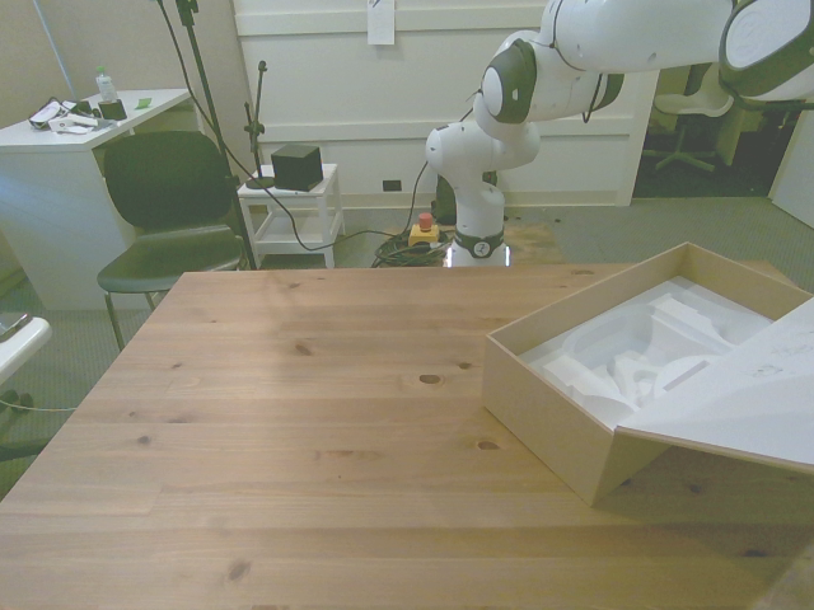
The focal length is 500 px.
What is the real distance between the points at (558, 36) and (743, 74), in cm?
29.8
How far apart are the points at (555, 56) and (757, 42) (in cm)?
33.0
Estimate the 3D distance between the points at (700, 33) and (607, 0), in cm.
10.7
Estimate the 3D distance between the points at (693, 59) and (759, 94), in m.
0.19
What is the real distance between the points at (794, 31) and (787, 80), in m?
0.04
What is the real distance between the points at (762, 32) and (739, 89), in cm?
4.8
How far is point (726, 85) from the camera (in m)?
0.43
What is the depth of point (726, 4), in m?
0.53
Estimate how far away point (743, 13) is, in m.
0.40
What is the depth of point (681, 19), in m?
0.54
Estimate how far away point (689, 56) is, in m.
0.56
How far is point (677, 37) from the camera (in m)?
0.55
